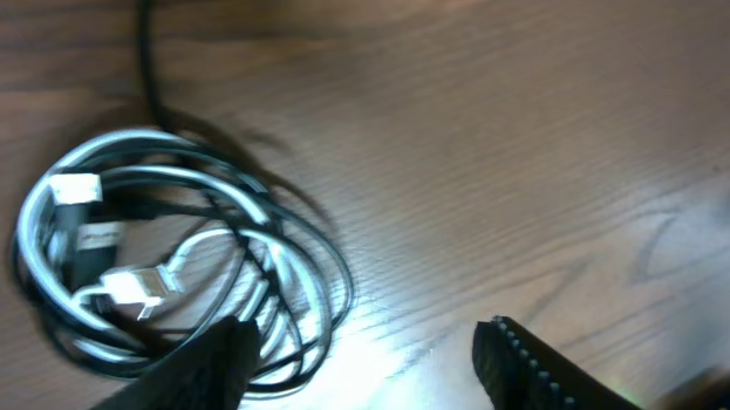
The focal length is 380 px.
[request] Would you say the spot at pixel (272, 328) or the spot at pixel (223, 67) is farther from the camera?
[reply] The spot at pixel (272, 328)
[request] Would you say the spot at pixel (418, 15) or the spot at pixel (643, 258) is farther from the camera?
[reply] The spot at pixel (643, 258)
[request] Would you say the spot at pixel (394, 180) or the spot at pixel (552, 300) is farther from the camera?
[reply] The spot at pixel (552, 300)
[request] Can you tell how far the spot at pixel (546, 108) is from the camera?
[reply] 227 millimetres
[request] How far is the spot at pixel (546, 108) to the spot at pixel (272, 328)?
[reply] 204 millimetres
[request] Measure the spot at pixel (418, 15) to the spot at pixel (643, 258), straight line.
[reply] 244 millimetres
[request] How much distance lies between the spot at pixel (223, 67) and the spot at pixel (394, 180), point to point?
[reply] 101 millimetres
